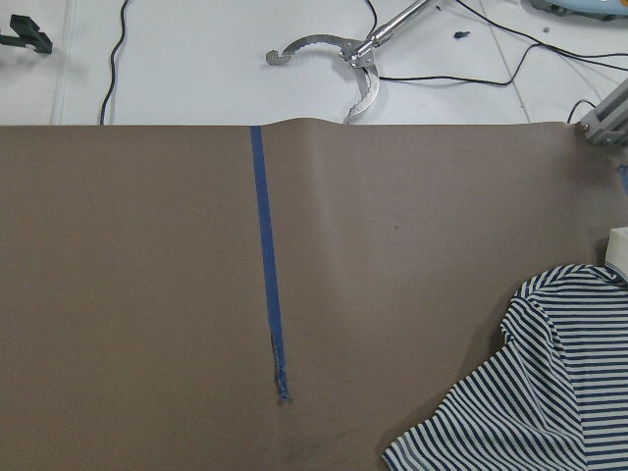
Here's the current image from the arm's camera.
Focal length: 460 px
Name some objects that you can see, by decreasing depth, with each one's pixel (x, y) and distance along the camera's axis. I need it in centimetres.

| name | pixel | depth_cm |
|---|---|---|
| black plastic clamp | [28, 32] | 50.2 |
| blue tape strip | [267, 240] | 38.9 |
| striped shirt | [554, 396] | 37.7 |

